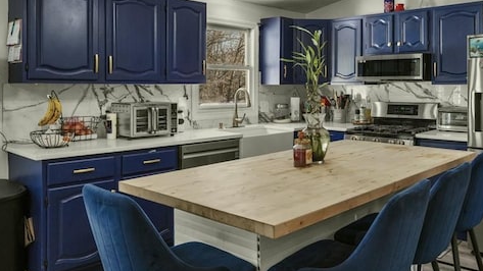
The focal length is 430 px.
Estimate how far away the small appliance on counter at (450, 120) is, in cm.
446.1
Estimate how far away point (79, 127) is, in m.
3.531
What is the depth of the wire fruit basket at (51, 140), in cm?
305.9
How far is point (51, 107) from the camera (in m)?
3.301
